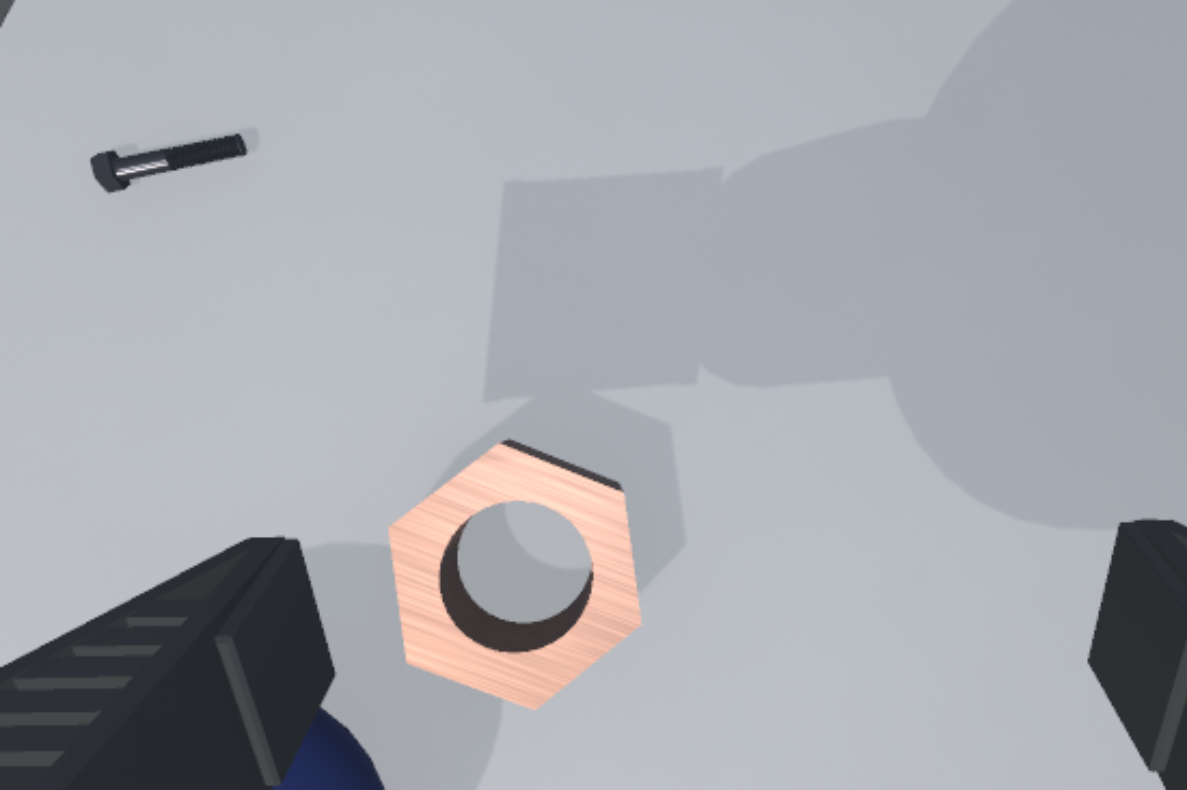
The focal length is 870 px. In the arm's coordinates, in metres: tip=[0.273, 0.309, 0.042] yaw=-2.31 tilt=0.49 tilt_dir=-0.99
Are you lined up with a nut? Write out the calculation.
Nut: pixel (484, 637)
Where the gripper would land: (652, 512)
Gap right in the picture ≈ -0.029 m
Gap up in the picture ≈ -0.018 m
Picture right, in the arm's axes = (cos(yaw), sin(yaw)) = (cos(-2.31), sin(-2.31)) = (-0.674, -0.739)
Picture up, in the arm's axes = (-sin(yaw), cos(yaw)) = (0.739, -0.674)
Move = gap right * picture right + gap up * picture up = -0.029 * (-0.674, -0.739) + (-0.018) * (0.739, -0.674) = (0.006, 0.034) m
Target = tip + move = (0.273, 0.309) + (0.006, 0.034) = (0.279, 0.343) m
Length of the move = sqrt(0.006^2 + 0.034^2) = 0.035 m
Lined up (within 0.02 m)? 0.035 >= 0.02, so no
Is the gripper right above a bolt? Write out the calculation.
Bolt: pixel (162, 160)
Where the gripper would land: (652, 512)
Gap right in the picture ≈ -0.085 m
Gap up in the picture ≈ 0.065 m
Picture right, in the arm's axes = (cos(yaw), sin(yaw)) = (cos(-2.31), sin(-2.31)) = (-0.674, -0.739)
Picture up, in the arm's axes = (-sin(yaw), cos(yaw)) = (0.739, -0.674)
Move = gap right * picture right + gap up * picture up = -0.085 * (-0.674, -0.739) + 0.065 * (0.739, -0.674) = (0.105, 0.019) m
Target = tip + move = (0.273, 0.309) + (0.105, 0.019) = (0.378, 0.328) m
Length of the move = sqrt(0.105^2 + 0.019^2) = 0.107 m
Lined up (within 0.02 m)? 0.107 >= 0.02, so no
